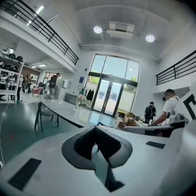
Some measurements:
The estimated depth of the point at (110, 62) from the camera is 3.85 metres.
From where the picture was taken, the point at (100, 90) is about 3.92 metres away.
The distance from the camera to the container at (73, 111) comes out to 0.80 metres.
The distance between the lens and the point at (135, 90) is 3.49 metres.
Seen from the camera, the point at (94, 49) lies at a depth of 3.79 metres.
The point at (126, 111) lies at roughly 3.55 metres from the camera.
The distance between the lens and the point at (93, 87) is 4.01 metres.
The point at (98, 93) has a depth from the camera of 3.93 metres.
